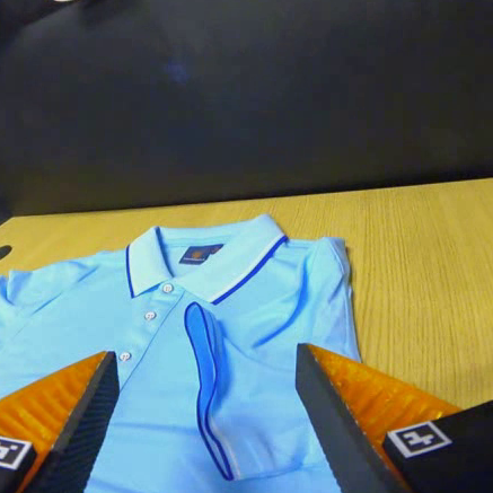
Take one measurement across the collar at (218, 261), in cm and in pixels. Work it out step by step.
Physical size ≈ 13.9 cm
Opposite edges: (127, 272), (269, 255)
Apparent size = √((269 - 127)² + (272 - 255)²) = 143 px
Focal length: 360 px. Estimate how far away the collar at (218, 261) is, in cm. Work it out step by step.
Depth = focal length × physical size / apparent size = 360 × 13.9 / 143 = 35.0 cm
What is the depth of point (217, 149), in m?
0.432
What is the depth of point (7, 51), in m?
0.404
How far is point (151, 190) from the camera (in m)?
0.492
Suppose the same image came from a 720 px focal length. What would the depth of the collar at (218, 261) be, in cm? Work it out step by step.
Depth = focal length × physical size / apparent size = 720 × 13.9 / 143 = 70.0 cm
